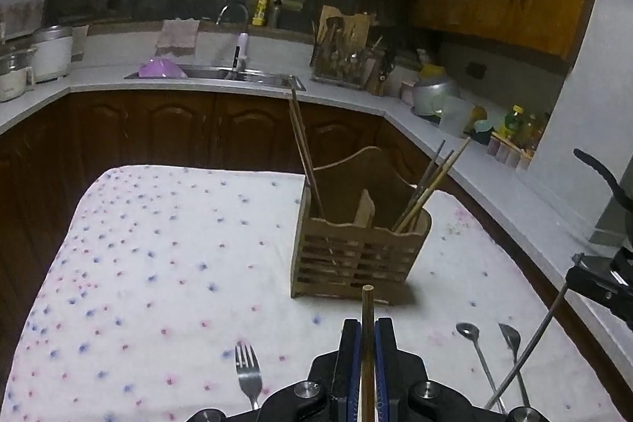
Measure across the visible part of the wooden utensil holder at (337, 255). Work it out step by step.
Actual size ≈ 19.0 cm
Edge pixels: (357, 298), (367, 147)
Size in the image = √((367 - 357)² + (298 - 147)²) = 151 px
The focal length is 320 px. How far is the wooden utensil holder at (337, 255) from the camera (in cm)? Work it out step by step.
Distance = focal length × actual size / size in the image = 320 × 19.0 / 151 = 40.3 cm
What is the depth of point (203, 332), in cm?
31.1
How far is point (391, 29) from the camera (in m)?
1.68
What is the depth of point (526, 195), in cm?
89.1
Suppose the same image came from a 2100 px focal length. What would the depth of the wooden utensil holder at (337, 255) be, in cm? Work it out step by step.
Distance = focal length × actual size / size in the image = 2100 × 19.0 / 151 = 264.2 cm
